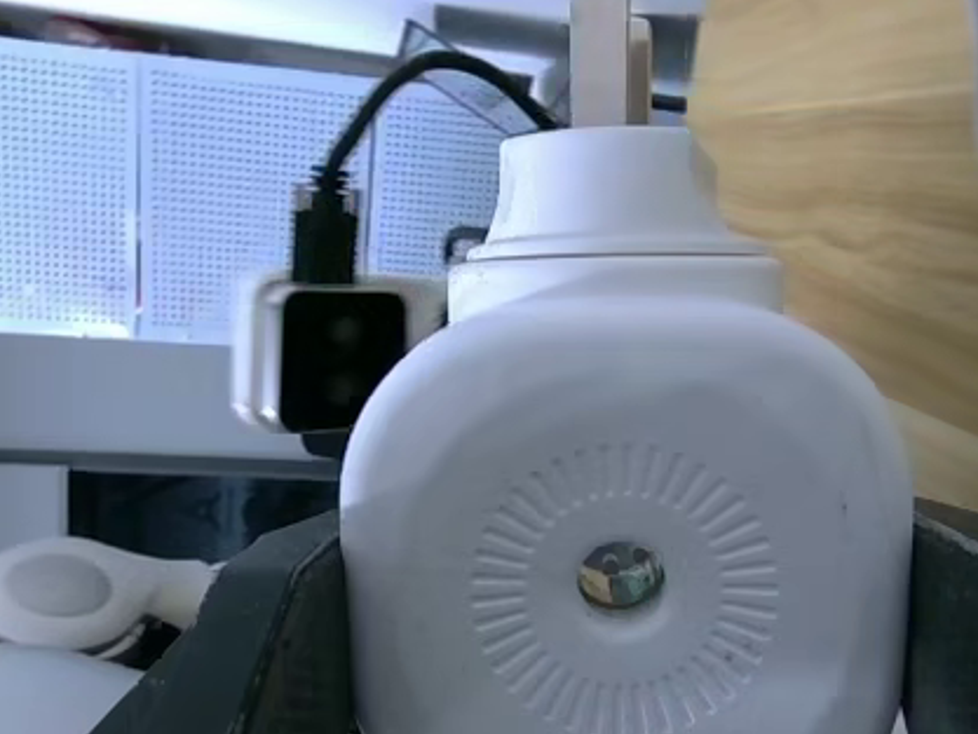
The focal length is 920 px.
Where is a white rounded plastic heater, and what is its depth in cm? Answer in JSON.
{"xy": [627, 491], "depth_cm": 8.8}
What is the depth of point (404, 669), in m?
0.092
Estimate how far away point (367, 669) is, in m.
0.092
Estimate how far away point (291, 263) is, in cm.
24.9
